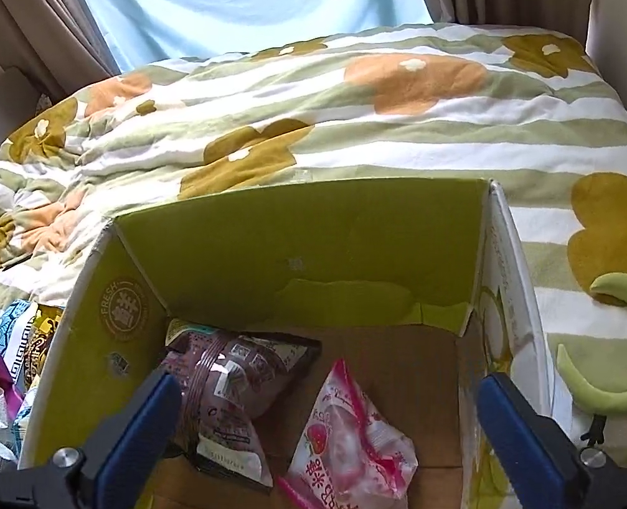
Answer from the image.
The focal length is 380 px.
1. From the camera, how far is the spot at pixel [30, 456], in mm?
It's about 148 millimeters away.
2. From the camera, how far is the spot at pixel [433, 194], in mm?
It's about 183 millimeters away.
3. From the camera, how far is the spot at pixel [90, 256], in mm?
It's about 219 millimeters away.
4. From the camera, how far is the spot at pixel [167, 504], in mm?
It's about 223 millimeters away.
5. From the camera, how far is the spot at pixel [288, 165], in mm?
It's about 663 millimeters away.
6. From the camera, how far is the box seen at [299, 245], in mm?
It's about 232 millimeters away.
